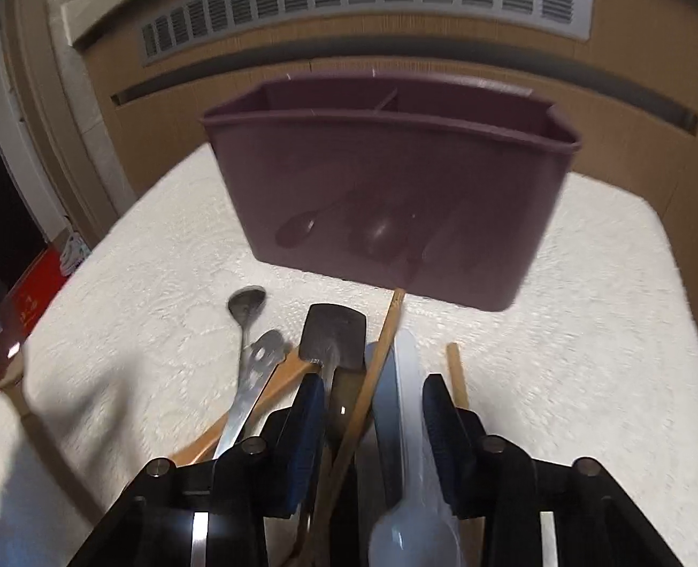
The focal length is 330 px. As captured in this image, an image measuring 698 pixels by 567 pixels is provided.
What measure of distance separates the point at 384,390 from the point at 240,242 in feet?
0.517

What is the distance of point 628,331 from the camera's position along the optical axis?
14.8 centimetres

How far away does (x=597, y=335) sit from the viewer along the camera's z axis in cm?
15.2

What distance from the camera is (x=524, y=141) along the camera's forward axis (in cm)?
10.0

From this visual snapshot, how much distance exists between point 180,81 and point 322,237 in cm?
42.1

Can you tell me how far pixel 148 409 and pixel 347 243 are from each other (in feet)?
0.486

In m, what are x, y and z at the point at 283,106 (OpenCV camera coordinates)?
(-0.044, -0.115, 0.190)

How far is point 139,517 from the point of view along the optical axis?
0.050m

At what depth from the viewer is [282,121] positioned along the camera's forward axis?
0.131 m

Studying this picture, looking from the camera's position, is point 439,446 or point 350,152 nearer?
point 439,446

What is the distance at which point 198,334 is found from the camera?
0.184 metres

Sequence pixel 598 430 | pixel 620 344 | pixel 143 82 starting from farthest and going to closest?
1. pixel 143 82
2. pixel 620 344
3. pixel 598 430

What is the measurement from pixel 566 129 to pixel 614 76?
22.2 cm

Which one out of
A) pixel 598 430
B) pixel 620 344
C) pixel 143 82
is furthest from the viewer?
pixel 143 82

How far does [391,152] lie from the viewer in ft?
0.412

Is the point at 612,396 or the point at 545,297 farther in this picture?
the point at 545,297

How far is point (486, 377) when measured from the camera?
0.148 metres

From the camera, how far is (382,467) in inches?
4.73

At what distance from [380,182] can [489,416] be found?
118mm

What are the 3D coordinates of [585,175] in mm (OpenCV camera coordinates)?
(248, -119, 270)

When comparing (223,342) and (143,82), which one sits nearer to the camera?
(223,342)

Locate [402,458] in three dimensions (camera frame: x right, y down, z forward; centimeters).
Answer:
(2.1, 7.0, 11.7)

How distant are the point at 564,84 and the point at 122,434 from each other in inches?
17.46
